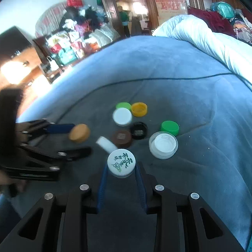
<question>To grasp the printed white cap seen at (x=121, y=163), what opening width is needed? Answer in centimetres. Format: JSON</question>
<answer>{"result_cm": 3}</answer>
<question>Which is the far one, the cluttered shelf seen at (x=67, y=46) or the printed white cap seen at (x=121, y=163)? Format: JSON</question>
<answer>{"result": "cluttered shelf"}</answer>
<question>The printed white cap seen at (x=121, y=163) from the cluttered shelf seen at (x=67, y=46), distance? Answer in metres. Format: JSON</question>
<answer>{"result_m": 1.45}</answer>
